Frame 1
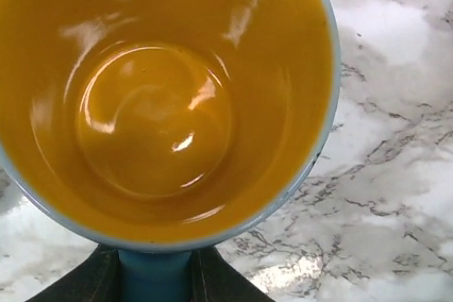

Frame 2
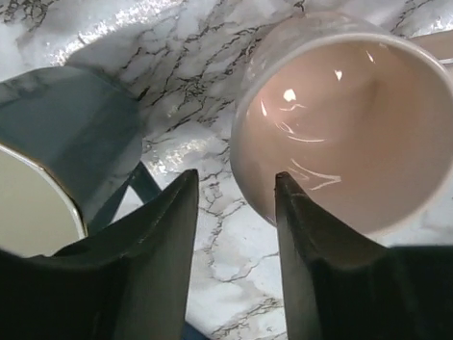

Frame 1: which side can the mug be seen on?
left
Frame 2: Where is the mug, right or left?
right
